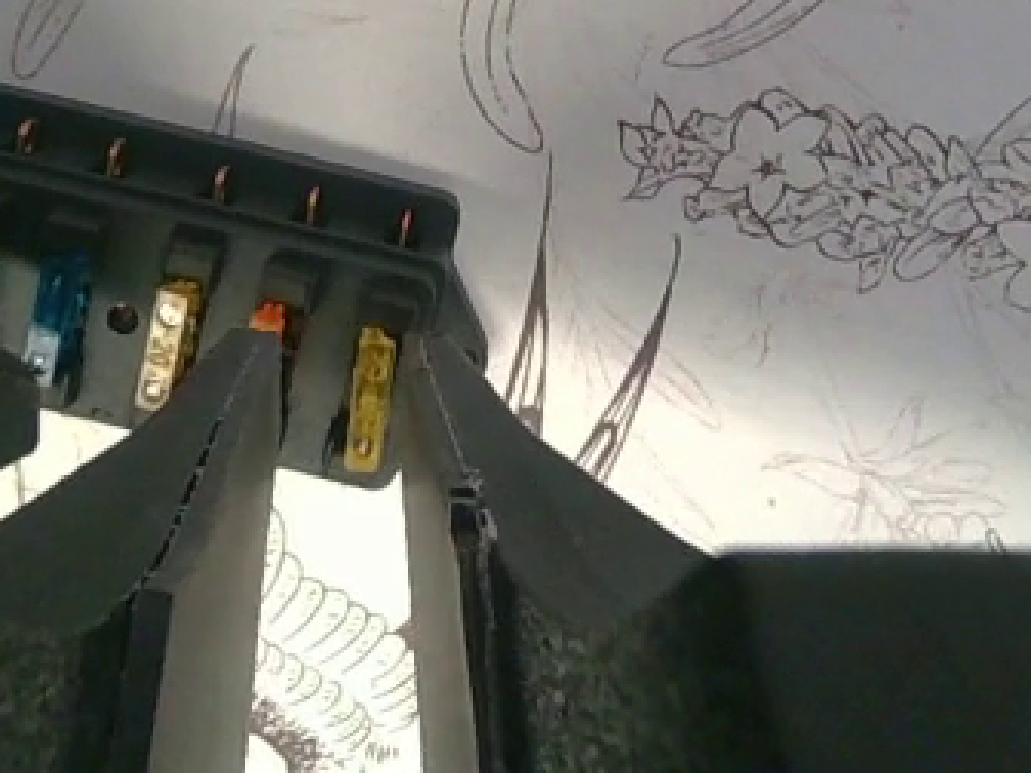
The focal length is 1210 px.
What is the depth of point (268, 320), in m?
0.174
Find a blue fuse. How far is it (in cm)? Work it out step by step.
Location: (56, 286)
Edges: (45, 382), (68, 252)
Size in pixels = sqrt((68 - 45)**2 + (382 - 252)**2) = 132 px
Actual size ~ 1.9 cm
Distance = focal length * actual size / size in pixels = 1210 * 1.9 / 132 = 17.4 cm
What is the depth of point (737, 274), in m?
0.204
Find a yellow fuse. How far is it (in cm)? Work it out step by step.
Location: (369, 391)
Edges: (360, 474), (378, 331)
Size in pixels = sqrt((378 - 360)**2 + (474 - 331)**2) = 144 px
Actual size ~ 2.1 cm
Distance = focal length * actual size / size in pixels = 1210 * 2.1 / 144 = 17.6 cm
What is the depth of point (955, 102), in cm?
19.6
